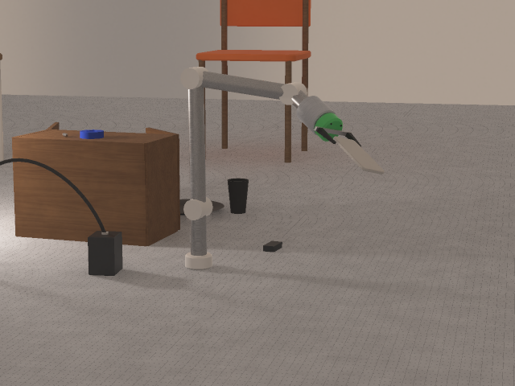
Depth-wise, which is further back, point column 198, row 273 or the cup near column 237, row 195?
The cup near column 237, row 195 is further away.
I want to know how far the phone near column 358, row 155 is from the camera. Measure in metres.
2.55 meters, roughly.
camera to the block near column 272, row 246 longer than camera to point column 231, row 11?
No
